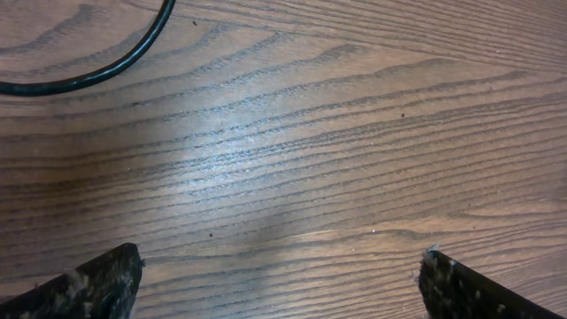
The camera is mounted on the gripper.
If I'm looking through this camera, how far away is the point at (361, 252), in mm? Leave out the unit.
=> 189
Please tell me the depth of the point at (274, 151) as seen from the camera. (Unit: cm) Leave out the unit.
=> 16.6
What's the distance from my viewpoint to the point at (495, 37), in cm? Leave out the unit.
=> 24.4
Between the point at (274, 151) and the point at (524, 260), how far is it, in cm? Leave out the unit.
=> 26.2
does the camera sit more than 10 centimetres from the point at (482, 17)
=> Yes
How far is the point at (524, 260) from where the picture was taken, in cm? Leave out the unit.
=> 25.9
